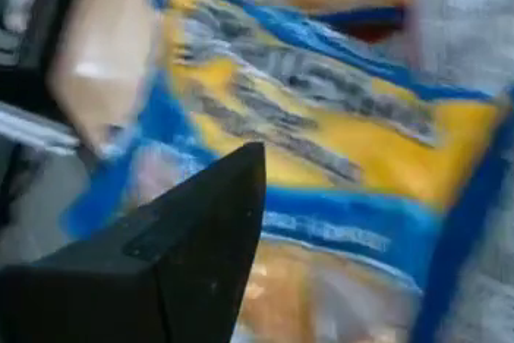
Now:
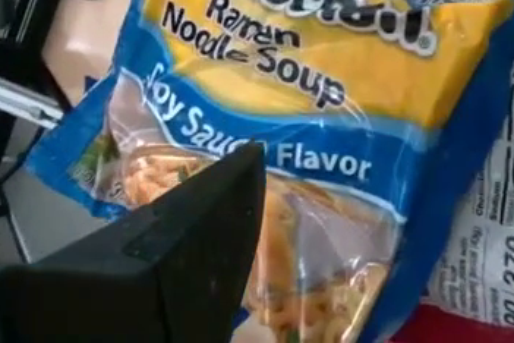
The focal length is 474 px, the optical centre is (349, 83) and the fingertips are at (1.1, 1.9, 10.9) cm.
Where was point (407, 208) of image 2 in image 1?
[423, 280]
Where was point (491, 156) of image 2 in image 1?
[498, 223]
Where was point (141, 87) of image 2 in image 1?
[173, 157]
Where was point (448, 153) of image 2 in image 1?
[460, 227]
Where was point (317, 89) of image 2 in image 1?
[335, 168]
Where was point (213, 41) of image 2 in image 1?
[238, 120]
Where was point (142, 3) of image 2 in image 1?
[168, 80]
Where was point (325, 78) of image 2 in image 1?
[342, 159]
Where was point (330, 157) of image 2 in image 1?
[349, 230]
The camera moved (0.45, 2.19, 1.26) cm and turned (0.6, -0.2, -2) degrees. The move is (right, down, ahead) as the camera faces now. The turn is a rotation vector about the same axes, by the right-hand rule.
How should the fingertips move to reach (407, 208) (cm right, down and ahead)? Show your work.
In image 1: (423, 280)
Lens distortion: small
Corrected for the turn = (423, 280) rotated by (-0.6, 0.2, 2) degrees = (418, 288)
Parallax in y = 288 - 208 = 80 px
Pixels from centre = 288 - 83 = 205 px
Depth = (focal length * move down - pixels from centre * move ahead) / parallax = (474 * 2.19 - 205 * 1.26) / 80 = (1038.06 - 258.3) / 80 = 779.76 / 80 = 9.7 cm
Right of the camera = (x - centre x) * depth / focal length = (407 - 349) * 9.7 / 474 = 1.2 cm
Down from the camera = (y - centre y) * depth / focal length = (208 - 83) * 9.7 / 474 = 2.6 cm
From the fingertips = (right, down, depth) - fingertips = (1.2, 2.6, 9.7) - (1.1, 1.9, 10.9) = (0.1, 0.7, -1.2) cm
Would closing now pinch that exact spot? yes
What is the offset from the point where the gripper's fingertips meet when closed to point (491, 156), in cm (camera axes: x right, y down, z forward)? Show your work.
In image 1: (498, 223)
Lens distortion: small
Corrected for the turn = (498, 223) rotated by (-0.6, 0.2, 2) degrees = (495, 234)
Parallax in y = 234 - 156 = 78 px
Pixels from centre = 234 - 83 = 151 px
Depth = (focal length * move down - pixels from centre * move ahead) / parallax = (474 * 2.19 - 151 * 1.26) / 78 = (1038.06 - 190.26) / 78 = 847.8 / 78 = 10.9 cm
Right of the camera = (x - centre x) * depth / focal length = (491 - 349) * 10.9 / 474 = 3.3 cm
Down from the camera = (y - centre y) * depth / focal length = (156 - 83) * 10.9 / 474 = 1.7 cm
From the fingertips = (right, down, depth) - fingertips = (3.3, 1.7, 10.9) - (1.1, 1.9, 10.9) = (2.2, -0.2, 0.0) cm
Would closing now pinch that exact spot? maybe
